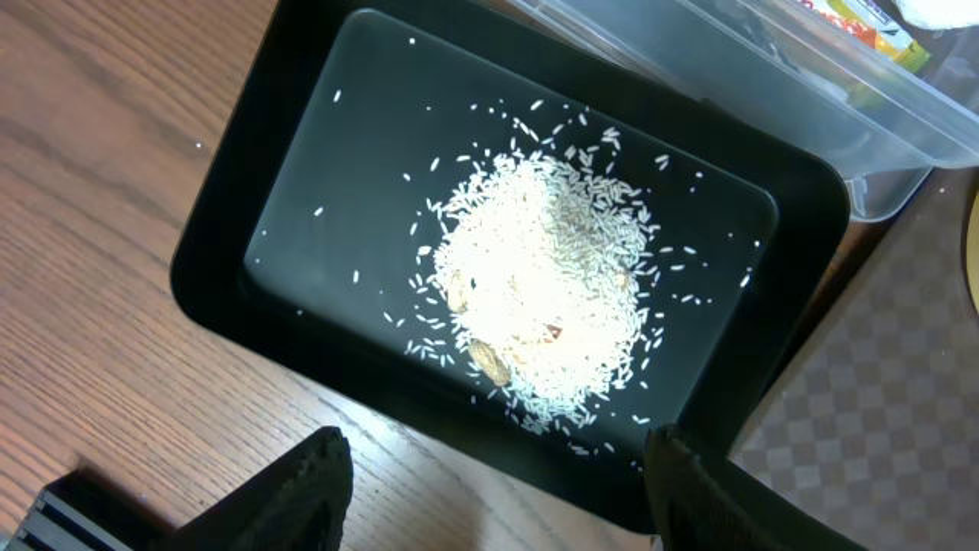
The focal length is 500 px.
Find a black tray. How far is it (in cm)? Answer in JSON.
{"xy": [433, 58], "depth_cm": 25.7}
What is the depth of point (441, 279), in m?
0.26
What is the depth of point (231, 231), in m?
0.26
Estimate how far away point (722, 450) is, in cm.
22.9
